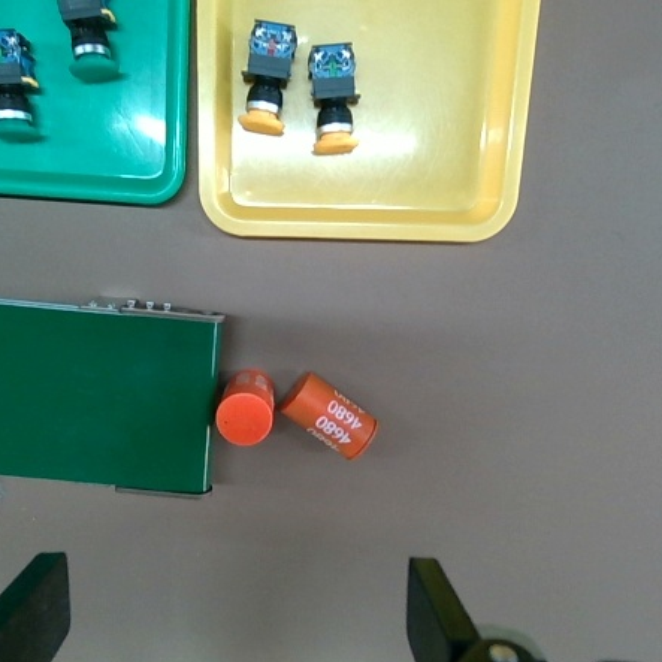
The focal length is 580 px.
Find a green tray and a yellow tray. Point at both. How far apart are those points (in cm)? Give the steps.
Green tray: pixel (114, 135), depth ≈ 49.3 cm
Yellow tray: pixel (446, 66), depth ≈ 47.9 cm
Offset across the image ≈ 28.5 cm
Depth offset = 49.3 − 47.9 = 1.4 cm
Distance = √(offset across the image² + depth offset²) = √(28.5² + 1.4²) = 28.5 cm
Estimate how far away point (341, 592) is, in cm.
59.5
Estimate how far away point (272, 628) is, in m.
0.61
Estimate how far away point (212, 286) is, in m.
0.52
